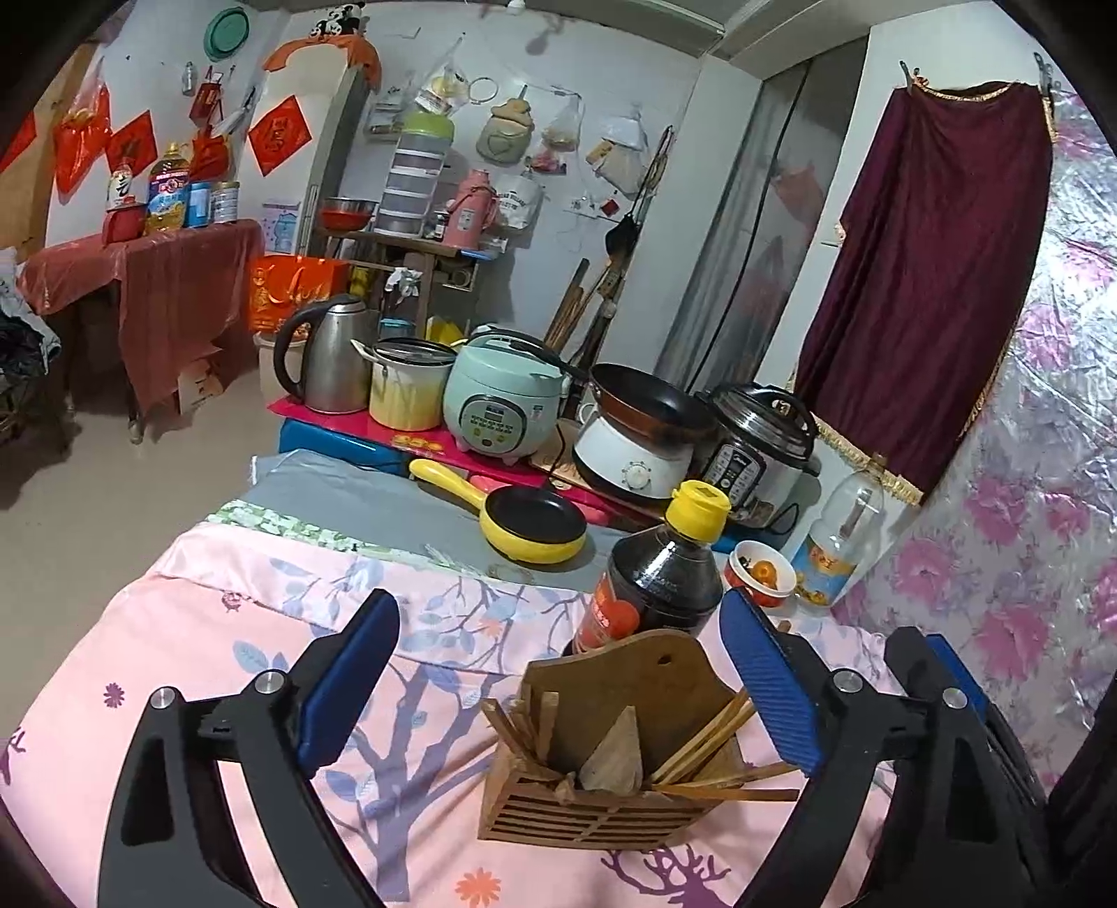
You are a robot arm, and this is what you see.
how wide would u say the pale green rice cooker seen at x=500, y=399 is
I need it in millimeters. 209 millimeters
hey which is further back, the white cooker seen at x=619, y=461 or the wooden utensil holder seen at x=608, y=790 The white cooker
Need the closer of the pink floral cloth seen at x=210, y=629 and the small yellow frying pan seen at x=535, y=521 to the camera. The pink floral cloth
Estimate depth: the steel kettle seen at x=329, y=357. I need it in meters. 0.704 meters
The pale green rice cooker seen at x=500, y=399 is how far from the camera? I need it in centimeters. 70.0 centimeters
